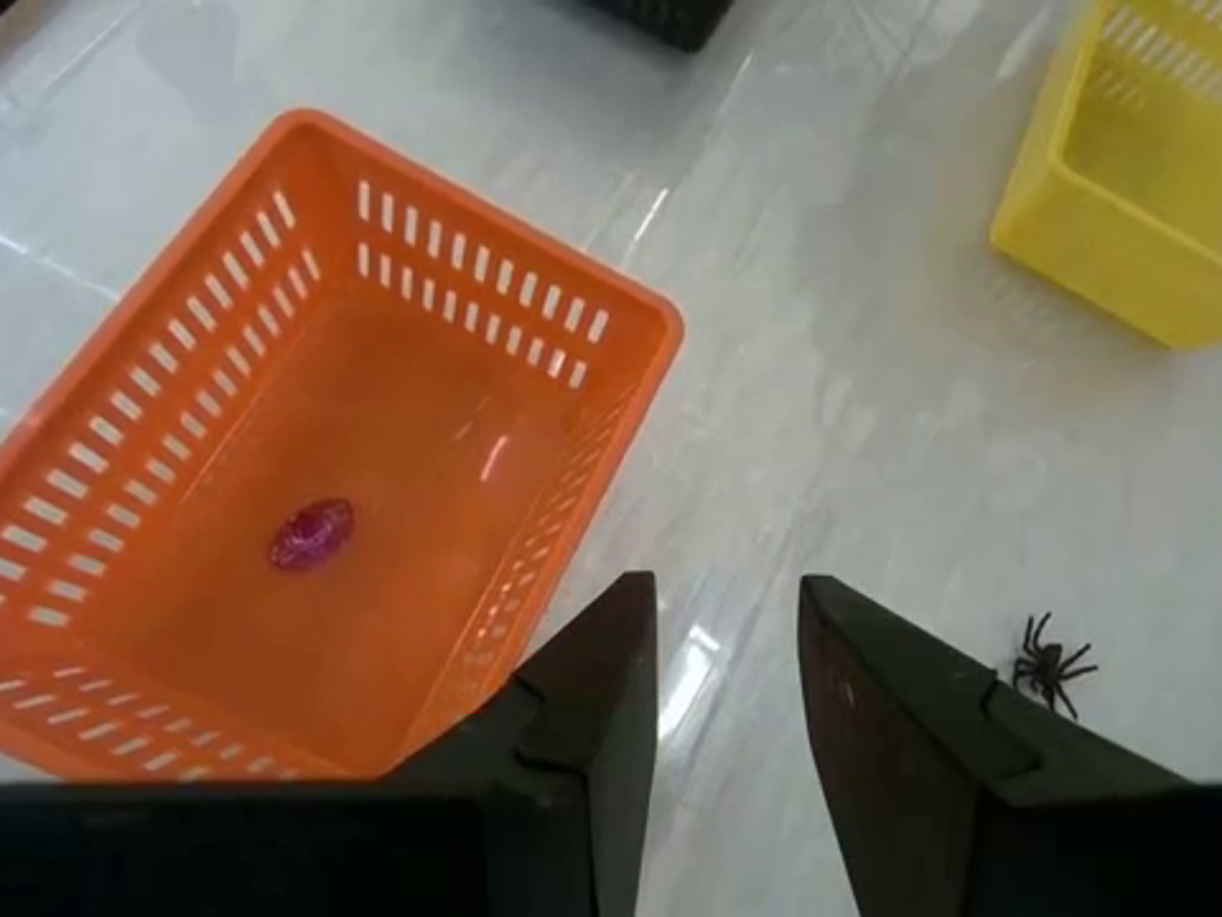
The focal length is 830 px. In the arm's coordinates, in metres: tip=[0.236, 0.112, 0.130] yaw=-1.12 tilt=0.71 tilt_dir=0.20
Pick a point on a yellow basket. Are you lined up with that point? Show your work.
Yellow basket: at (1185, 192)
Spot straight below the gripper: (597, 685)
Error right in the image ~ 0.242 m
Error up in the image ~ 0.201 m
Image right, in the arm's axes = (cos(yaw), sin(yaw)) = (cos(-1.12), sin(-1.12)) = (0.436, -0.900)
Image up, in the arm's axes = (-sin(yaw), cos(yaw)) = (0.900, 0.436)
Move = error right * image right + error up * image up = 0.242 * (0.436, -0.900) + 0.201 * (0.900, 0.436) = (0.286, -0.130) m
Target = tip + move = (0.236, 0.112) + (0.286, -0.130) = (0.522, -0.018) m
Distance to move = sqrt(0.286**2 + (-0.130)**2) = 0.314 m
Lined up (within 0.02 m)? 0.314 >= 0.02, so no
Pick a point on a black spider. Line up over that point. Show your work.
Black spider: at (1042, 666)
Spot straight below the gripper: (597, 685)
Error right in the image ~ 0.145 m
Error up in the image ~ 0.008 m
Image right, in the arm's axes = (cos(yaw), sin(yaw)) = (cos(-1.12), sin(-1.12)) = (0.436, -0.900)
Image up, in the arm's axes = (-sin(yaw), cos(yaw)) = (0.900, 0.436)
Move = error right * image right + error up * image up = 0.145 * (0.436, -0.900) + 0.008 * (0.900, 0.436) = (0.070, -0.127) m
Target = tip + move = (0.236, 0.112) + (0.070, -0.127) = (0.306, -0.015) m
Distance to move = sqrt(0.070**2 + (-0.127)**2) = 0.145 m
Lined up to begin with (within 0.02 m)? 0.145 >= 0.02, so no
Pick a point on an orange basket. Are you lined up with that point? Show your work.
Orange basket: at (222, 589)
Spot straight below the gripper: (597, 685)
Error right in the image ~ -0.101 m
Error up in the image ~ 0.023 m
Image right, in the arm's axes = (cos(yaw), sin(yaw)) = (cos(-1.12), sin(-1.12)) = (0.436, -0.900)
Image up, in the arm's axes = (-sin(yaw), cos(yaw)) = (0.900, 0.436)
Move = error right * image right + error up * image up = -0.101 * (0.436, -0.900) + 0.023 * (0.900, 0.436) = (-0.023, 0.101) m
Target = tip + move = (0.236, 0.112) + (-0.023, 0.101) = (0.213, 0.213) m
Distance to move = sqrt((-0.023)**2 + 0.101**2) = 0.104 m
Lined up (within 0.02 m)? 0.104 >= 0.02, so no
